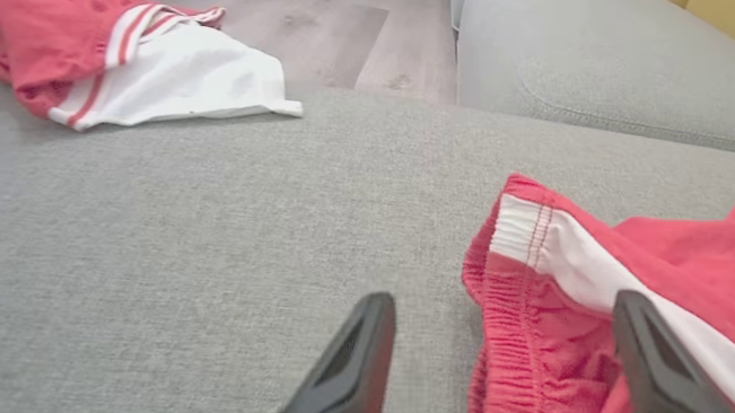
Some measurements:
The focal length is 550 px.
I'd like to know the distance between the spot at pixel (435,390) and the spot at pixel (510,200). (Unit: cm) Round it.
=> They're about 7 cm apart.
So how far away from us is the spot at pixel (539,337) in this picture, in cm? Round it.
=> Somewhere near 17 cm.
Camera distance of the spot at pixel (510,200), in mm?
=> 182 mm or so.
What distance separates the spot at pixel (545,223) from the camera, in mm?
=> About 174 mm from the camera.
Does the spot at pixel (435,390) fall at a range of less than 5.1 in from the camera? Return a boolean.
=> false
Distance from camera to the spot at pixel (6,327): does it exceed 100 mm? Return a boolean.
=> true
